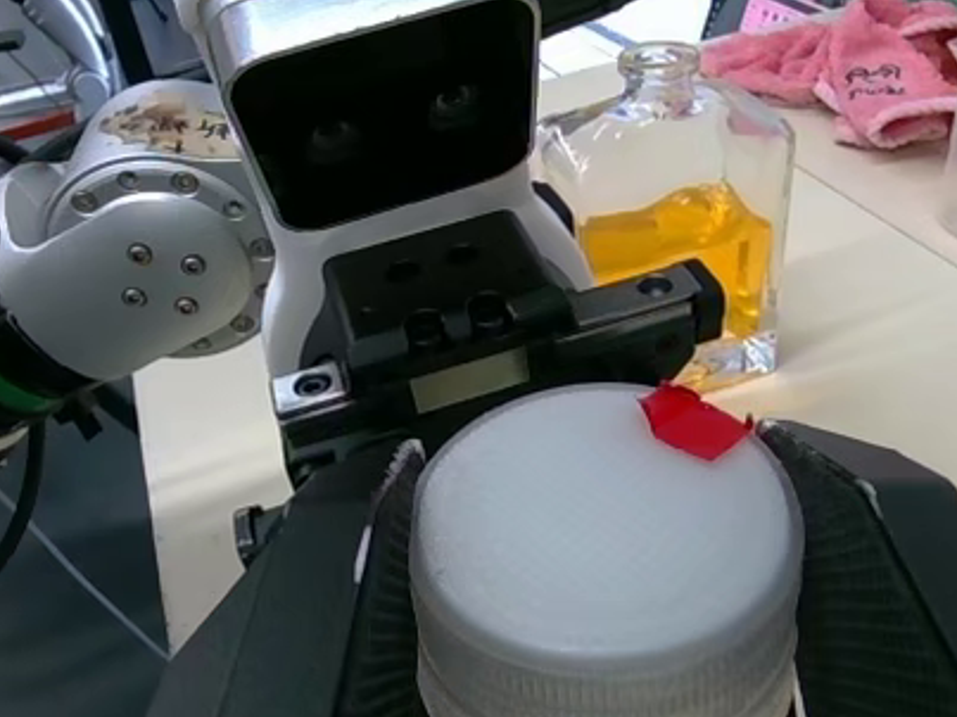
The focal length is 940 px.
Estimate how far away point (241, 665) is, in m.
0.064
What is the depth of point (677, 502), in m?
0.086
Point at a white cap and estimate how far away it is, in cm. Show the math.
Pixel: (606, 578)
Endpoints: (413, 586), (794, 616)
Size in pixels = √((794 - 413)² + (616 - 586)²) = 382 px
Physical size ≈ 3.4 cm
Distance = focal length · physical size / size in pixels = 940 · 3.4 / 382 = 8.4 cm
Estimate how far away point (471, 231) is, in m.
0.145
